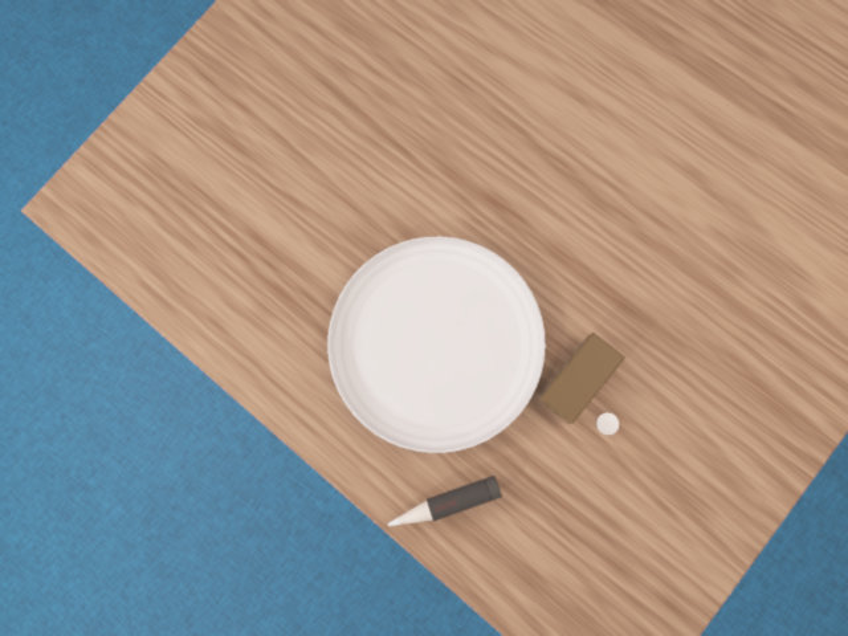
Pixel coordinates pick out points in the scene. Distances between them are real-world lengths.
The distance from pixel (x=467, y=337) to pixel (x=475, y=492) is 13.1cm.
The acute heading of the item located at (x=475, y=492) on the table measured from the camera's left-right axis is 19°.
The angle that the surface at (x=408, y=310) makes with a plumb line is 90°.
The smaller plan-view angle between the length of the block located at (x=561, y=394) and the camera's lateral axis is 50°.
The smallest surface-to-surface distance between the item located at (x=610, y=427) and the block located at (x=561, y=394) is 1.7cm.
